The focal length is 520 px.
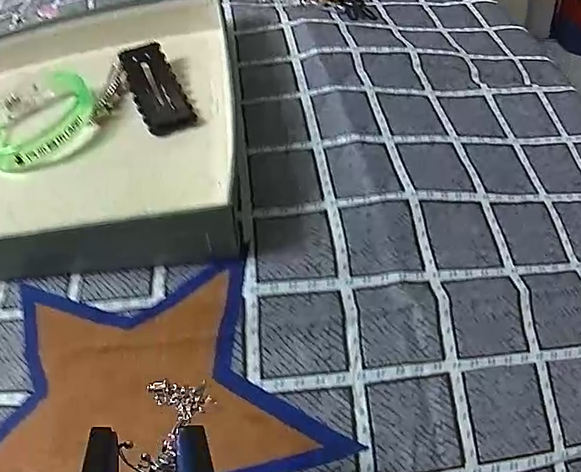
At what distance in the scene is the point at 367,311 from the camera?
0.203m

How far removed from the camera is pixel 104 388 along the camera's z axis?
0.598 feet

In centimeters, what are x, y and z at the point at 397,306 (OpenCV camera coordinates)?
(4.4, 2.7, 20.5)

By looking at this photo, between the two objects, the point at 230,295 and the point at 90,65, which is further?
the point at 90,65

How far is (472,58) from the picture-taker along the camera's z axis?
32.3 centimetres

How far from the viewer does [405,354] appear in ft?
0.631

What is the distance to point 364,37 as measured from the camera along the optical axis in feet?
1.099

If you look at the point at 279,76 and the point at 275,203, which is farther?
the point at 279,76

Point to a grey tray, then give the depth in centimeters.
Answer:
(7,267), 20.7 centimeters

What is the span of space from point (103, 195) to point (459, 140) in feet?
0.627

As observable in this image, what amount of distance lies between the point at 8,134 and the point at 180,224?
16.6cm

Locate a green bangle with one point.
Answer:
[36, 126]

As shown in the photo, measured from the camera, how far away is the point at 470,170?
25.6 cm

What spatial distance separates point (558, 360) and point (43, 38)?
37.1 centimetres

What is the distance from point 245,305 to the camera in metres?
0.206

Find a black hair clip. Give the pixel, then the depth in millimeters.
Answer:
(160,88), 288 millimeters

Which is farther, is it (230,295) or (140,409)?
(230,295)

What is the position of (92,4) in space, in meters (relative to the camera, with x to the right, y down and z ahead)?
(-0.159, -0.213, 0.402)

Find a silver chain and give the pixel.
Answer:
(185, 409)

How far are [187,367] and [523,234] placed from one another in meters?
0.167

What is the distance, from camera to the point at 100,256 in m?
0.208
